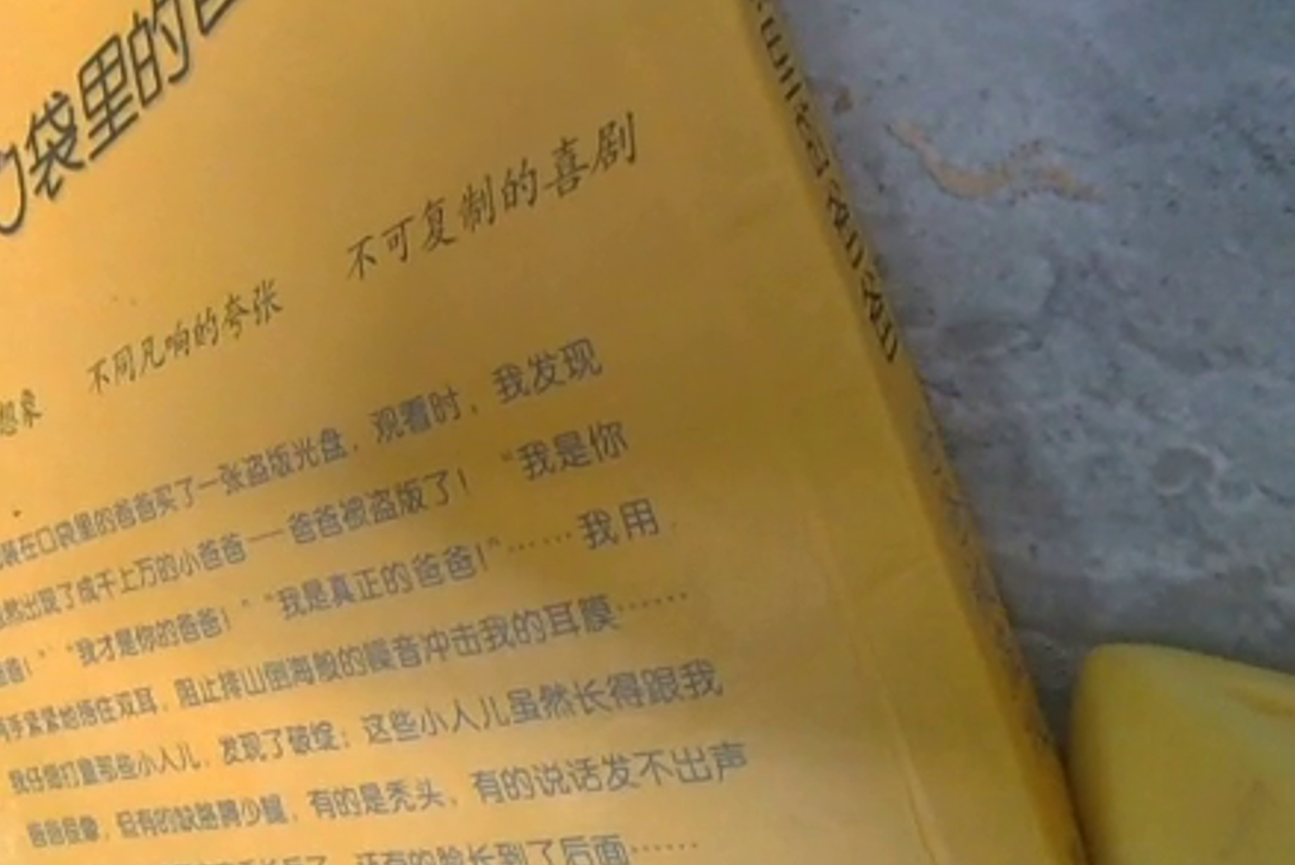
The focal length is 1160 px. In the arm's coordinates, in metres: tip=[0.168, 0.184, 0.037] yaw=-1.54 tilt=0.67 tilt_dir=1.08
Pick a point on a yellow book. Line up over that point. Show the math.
Yellow book: pixel (379, 308)
Going straight down, the gripper lands at: (563, 677)
Gap right in the picture ≈ -0.019 m
Gap up in the picture ≈ 0.032 m
Picture right, in the arm's axes = (cos(yaw), sin(yaw)) = (cos(-1.54), sin(-1.54)) = (0.031, -1.000)
Picture up, in the arm's axes = (-sin(yaw), cos(yaw)) = (1.000, 0.031)
Move = gap right × picture right + gap up × picture up = -0.019 × (0.031, -1.000) + 0.032 × (1.000, 0.031) = (0.031, 0.020) m
Target = tip + move = (0.168, 0.184) + (0.031, 0.020) = (0.199, 0.204) m
Length of the move = √(0.031² + 0.020²) = 0.037 m
Already lined up (within 0.02 m)? 0.037 ≥ 0.02, so no
